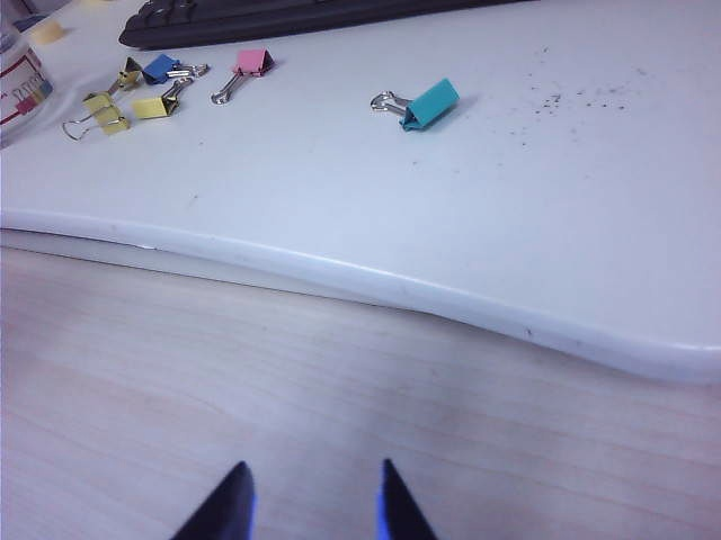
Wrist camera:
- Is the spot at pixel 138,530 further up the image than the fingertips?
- No.
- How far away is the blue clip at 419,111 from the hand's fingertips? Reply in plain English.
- The gap from the gripper tips to the blue clip at 419,111 is around 7.1 in.
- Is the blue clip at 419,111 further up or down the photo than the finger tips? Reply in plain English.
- The blue clip at 419,111 is further up in the photo.
